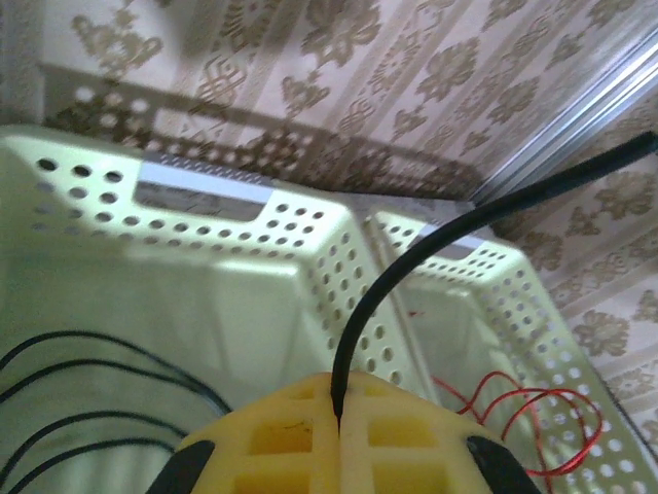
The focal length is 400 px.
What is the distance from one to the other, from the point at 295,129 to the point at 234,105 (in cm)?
6.6

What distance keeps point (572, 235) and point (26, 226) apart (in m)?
0.637

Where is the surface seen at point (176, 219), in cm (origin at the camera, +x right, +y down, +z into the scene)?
(-9.9, -1.8, 25.2)

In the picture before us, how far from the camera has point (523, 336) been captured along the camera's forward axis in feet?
1.313

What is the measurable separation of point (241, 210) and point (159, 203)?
50mm

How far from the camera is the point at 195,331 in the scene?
257 mm

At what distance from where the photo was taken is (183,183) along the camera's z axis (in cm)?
23.2

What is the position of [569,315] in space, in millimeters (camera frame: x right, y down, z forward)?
(353, 101, 592)

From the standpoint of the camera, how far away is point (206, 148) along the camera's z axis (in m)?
0.337

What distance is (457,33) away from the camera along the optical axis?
35.0cm

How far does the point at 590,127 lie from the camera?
546 mm

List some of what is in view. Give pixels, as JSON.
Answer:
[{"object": "black cable", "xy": [399, 266]}]

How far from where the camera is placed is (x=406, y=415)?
71 mm

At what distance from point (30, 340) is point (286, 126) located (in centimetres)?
24.6

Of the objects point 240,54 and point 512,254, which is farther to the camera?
point 512,254

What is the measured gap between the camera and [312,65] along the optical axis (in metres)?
0.313

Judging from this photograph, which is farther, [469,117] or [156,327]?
[469,117]

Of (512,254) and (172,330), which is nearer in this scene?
(172,330)
